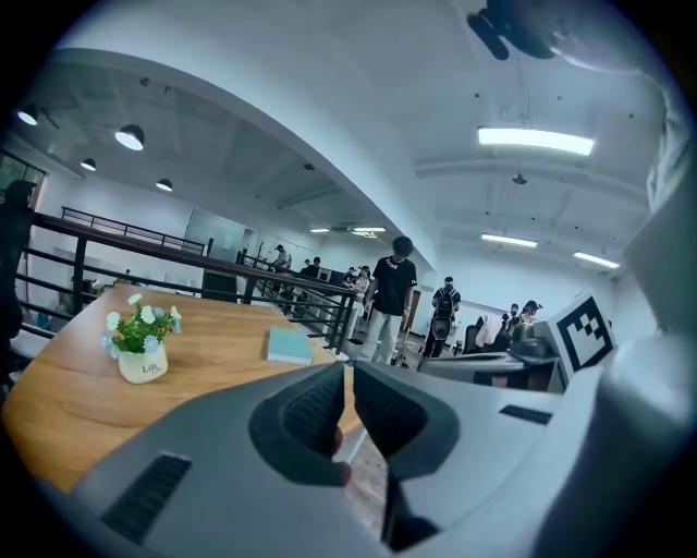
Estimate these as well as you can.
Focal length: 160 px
Calculate the distance from the point at <493, 278> to the point at <481, 255>. (Unit: feet)
2.4 ft
Tell me the distance between the camera and the point at <479, 159>. (Unit: feet)
5.7 ft
For the log: distance between the point at <222, 328> and the point at <260, 141>, in feet?
14.0 ft
Guess how far the point at <462, 161> is from the lens. (Unit: feet)
6.3 ft
